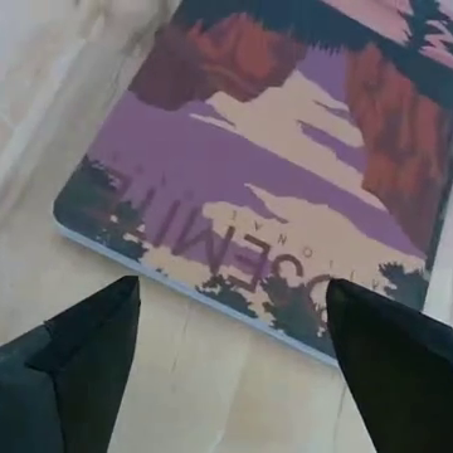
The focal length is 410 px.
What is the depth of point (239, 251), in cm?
17.0
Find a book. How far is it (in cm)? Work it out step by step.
Location: (259, 183)
Edge pixels: (142, 67), (442, 211)
Size in pixels = √((442 - 142)² + (211 - 67)²) = 333 px
Actual size ≈ 16.1 cm
Distance from the camera = focal length · actual size / size in pixels = 410 · 16.1 / 333 = 19.8 cm
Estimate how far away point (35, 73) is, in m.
0.196
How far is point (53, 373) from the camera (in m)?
0.064
